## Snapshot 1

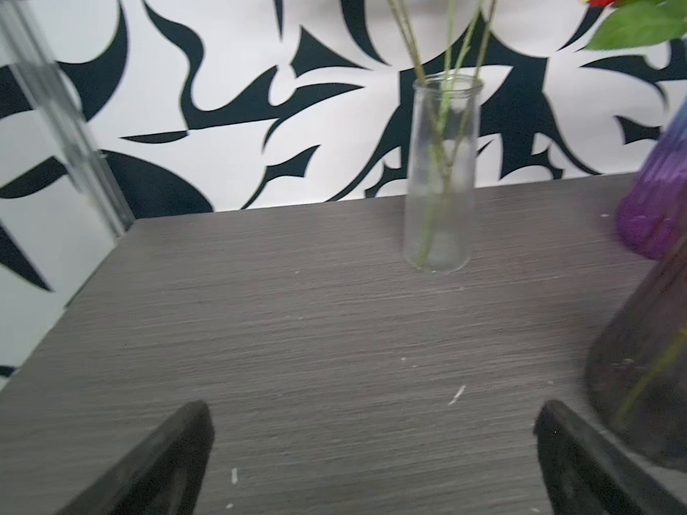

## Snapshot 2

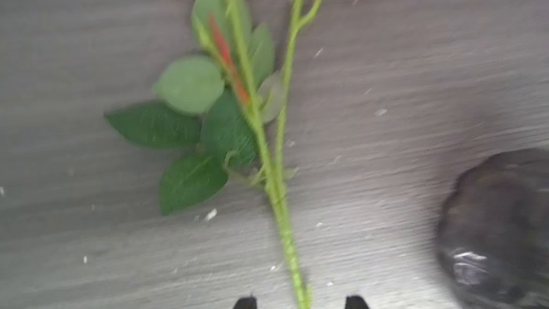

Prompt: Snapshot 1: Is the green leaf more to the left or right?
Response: right

